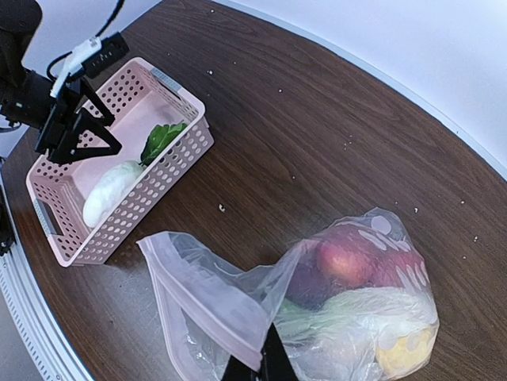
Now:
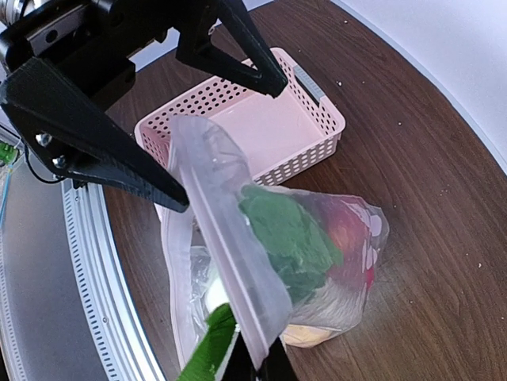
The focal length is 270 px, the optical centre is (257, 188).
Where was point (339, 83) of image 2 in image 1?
[210, 72]
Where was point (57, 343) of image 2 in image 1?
out of view
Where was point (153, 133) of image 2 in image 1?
[45, 180]
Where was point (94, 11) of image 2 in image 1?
moved
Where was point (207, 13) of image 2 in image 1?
moved
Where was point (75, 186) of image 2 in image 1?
[1, 253]
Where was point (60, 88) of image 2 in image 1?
moved
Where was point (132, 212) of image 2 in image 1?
[50, 263]
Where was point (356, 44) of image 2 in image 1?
[224, 29]
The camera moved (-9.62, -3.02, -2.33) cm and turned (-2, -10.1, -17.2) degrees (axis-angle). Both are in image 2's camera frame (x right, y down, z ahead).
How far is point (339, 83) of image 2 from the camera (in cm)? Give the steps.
Same point in image 1: (210, 72)
Lens distortion: too large to triangulate
Depth by eye: about 47.6 cm
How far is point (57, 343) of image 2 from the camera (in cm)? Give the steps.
Same point in image 1: out of view, so can't triangulate
Depth by eye: about 40.4 cm
